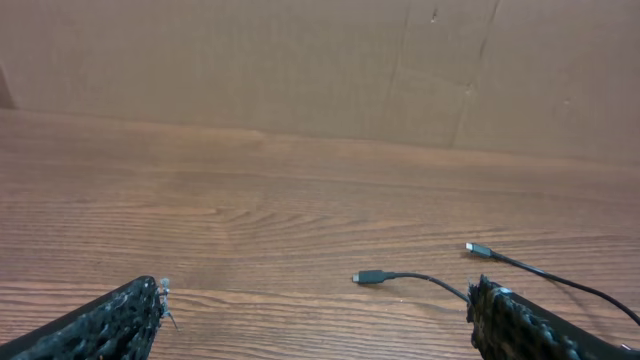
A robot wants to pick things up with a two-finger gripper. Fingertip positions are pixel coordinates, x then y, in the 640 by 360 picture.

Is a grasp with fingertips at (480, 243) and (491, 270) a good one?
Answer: Yes

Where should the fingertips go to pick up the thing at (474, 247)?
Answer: [[476, 240], [492, 273]]

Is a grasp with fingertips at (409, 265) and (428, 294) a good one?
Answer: No

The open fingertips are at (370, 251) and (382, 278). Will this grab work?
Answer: No

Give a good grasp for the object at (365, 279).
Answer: [[375, 267], [387, 297]]

